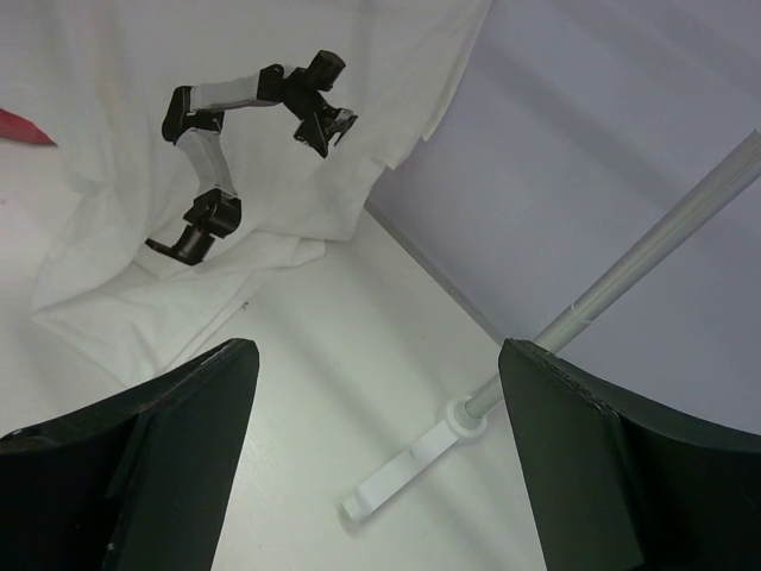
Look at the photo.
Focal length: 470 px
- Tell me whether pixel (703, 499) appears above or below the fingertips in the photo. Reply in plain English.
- Pixel (703, 499) appears below the fingertips in the photo.
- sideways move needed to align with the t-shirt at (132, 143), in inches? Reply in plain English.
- About 9.1 inches to the left.
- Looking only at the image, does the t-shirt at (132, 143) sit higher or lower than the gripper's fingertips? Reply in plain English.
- The t-shirt at (132, 143) is higher in the image.
